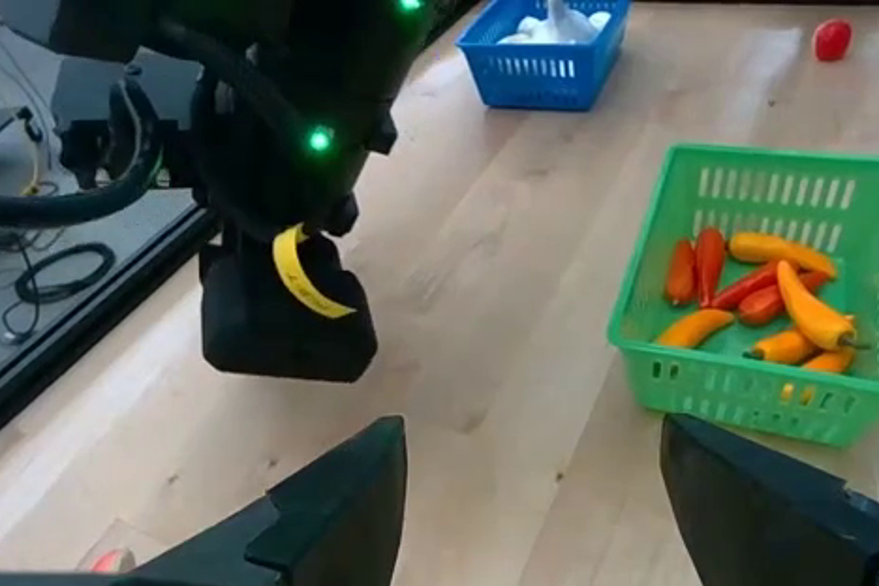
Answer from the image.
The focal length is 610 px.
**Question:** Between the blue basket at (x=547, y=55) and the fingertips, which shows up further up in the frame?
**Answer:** The blue basket at (x=547, y=55).

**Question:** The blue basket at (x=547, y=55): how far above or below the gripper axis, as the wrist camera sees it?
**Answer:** Up by 104 mm.

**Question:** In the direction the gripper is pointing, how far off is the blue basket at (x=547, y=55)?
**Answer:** 402 mm.

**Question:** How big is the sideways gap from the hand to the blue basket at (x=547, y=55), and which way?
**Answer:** Right by 43 mm.

